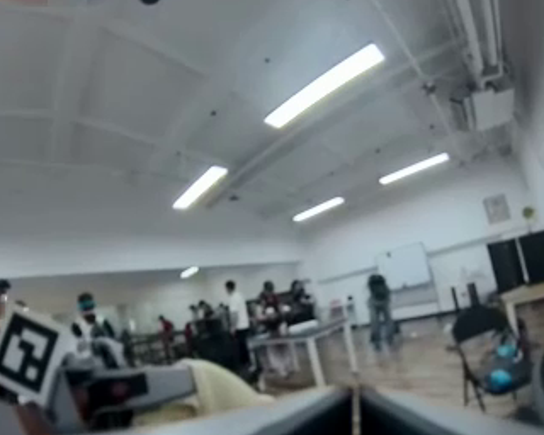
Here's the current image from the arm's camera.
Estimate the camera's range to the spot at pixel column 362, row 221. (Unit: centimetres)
566.6

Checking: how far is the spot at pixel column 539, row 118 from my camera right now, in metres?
1.829

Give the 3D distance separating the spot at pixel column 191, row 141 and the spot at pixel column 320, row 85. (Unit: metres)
2.457

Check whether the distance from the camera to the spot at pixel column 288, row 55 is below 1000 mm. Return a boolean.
false

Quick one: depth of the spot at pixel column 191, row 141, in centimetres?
400.3

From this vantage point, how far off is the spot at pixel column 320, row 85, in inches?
83.1

